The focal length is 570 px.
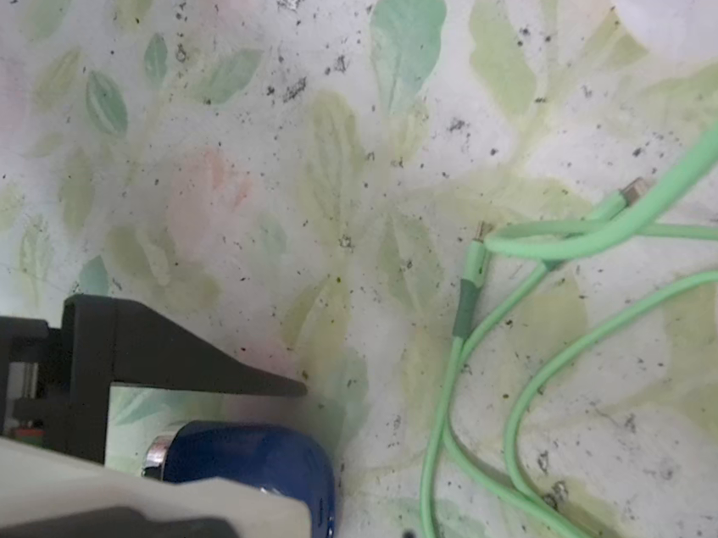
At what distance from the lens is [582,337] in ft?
0.592

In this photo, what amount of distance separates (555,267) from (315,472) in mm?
108

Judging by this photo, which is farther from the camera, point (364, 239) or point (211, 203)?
point (211, 203)

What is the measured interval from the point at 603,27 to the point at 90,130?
22.5cm

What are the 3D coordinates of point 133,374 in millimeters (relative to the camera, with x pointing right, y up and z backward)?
(-64, -29, -171)

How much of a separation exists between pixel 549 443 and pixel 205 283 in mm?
151

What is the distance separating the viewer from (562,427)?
0.181 m

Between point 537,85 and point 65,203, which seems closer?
point 537,85

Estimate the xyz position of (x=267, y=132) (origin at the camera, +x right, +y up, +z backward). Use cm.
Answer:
(-3.6, 5.1, -24.1)

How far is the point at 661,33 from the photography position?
0.181 meters

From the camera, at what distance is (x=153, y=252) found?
0.852 ft

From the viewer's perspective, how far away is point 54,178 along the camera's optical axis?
11.35 inches

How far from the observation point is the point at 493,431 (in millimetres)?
190

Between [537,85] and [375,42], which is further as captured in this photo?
[375,42]

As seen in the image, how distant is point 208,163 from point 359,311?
0.301 feet

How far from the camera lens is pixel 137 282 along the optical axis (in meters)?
0.262

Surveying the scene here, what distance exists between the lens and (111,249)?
0.269 meters

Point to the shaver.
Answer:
[251,476]
